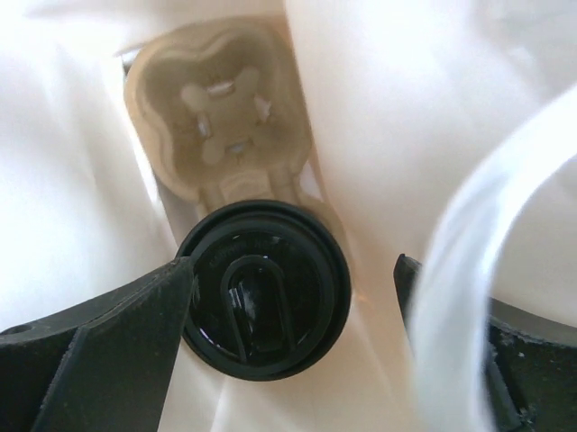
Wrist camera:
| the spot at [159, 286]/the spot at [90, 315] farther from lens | spot at [159, 286] |
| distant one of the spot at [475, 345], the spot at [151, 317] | spot at [151, 317] |
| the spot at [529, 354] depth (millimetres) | 64 |
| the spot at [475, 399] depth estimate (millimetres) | 83 |
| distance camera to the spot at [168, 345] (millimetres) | 120 |
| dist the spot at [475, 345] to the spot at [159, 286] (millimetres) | 91 |
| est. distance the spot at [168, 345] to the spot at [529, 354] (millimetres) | 104 |
